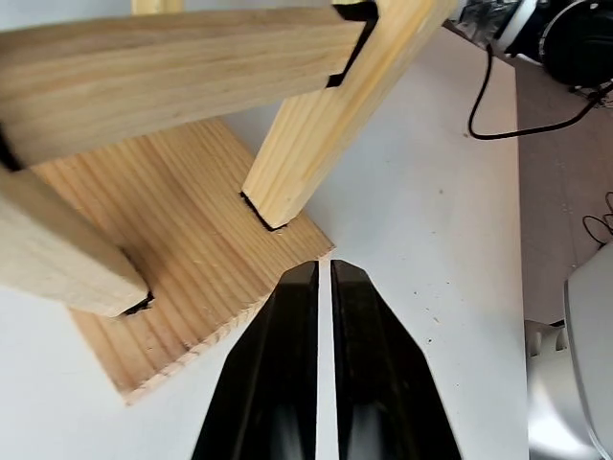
1. Give the 3D distance separating the point at column 405, row 214 and the point at column 182, row 212. Tell me briefly.
Straight line: 18.9 cm.
2. Give the 3D distance separating the point at column 230, row 265 and the point at column 76, row 408. Tell me briefly.
Straight line: 9.8 cm.
3. Give the 3D distance separating the point at column 34, row 418 and the point at column 84, row 198. Tell me briefly.
Straight line: 11.6 cm.
4. Okay, the point at column 182, row 212 versus the point at column 405, row 214: which one's closer to the camera? Answer in a sentence.
The point at column 182, row 212 is closer to the camera.
5. Which is farther from the spot the photo was taken from, the point at column 34, row 418 or the point at column 84, row 198? Answer in a sentence.
The point at column 84, row 198 is the farther one.
6. Which is the more faraway one, the point at column 76, row 408 or the point at column 391, row 247? Answer in a sentence.
The point at column 391, row 247, it's more distant.
7. Need depth of the point at column 230, row 265 from the camera. Tell me briefly.
Somewhere near 17.7 cm.
